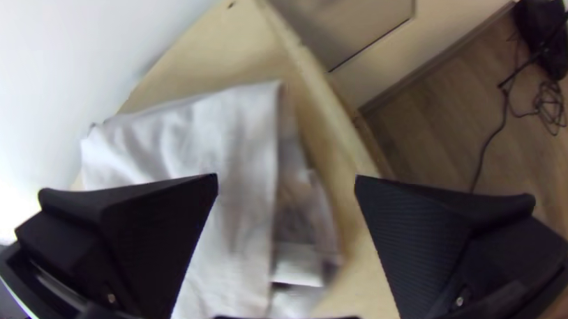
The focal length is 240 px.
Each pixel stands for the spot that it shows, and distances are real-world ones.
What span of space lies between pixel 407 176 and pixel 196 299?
783 mm

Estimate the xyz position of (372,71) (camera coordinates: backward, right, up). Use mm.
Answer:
(-588, 241, 234)

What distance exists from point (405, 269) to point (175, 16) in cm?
32.4

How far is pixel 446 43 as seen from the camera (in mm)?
623

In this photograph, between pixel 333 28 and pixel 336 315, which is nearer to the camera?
pixel 336 315

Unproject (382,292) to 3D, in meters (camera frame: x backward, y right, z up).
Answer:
(-0.118, 0.056, -0.082)

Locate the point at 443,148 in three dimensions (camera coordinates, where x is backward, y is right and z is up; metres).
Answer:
(-0.715, 0.562, 0.016)

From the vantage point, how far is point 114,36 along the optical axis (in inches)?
8.47

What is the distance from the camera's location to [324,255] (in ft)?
0.439

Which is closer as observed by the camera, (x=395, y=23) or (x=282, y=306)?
(x=282, y=306)

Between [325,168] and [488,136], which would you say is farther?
[488,136]

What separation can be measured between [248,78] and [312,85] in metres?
0.051

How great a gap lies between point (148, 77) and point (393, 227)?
28.5 centimetres

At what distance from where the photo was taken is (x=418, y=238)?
0.213 ft

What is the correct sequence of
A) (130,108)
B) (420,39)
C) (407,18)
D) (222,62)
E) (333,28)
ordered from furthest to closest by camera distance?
1. (420,39)
2. (407,18)
3. (333,28)
4. (130,108)
5. (222,62)

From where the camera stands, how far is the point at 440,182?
71.3 cm

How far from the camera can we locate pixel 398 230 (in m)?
0.077

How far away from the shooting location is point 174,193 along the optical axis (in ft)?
0.255

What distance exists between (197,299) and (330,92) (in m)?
0.201

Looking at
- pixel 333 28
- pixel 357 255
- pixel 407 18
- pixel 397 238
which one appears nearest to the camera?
pixel 397 238

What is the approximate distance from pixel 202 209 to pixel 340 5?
0.382 m

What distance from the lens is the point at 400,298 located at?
0.246 feet

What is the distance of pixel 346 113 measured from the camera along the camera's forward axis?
14.9cm
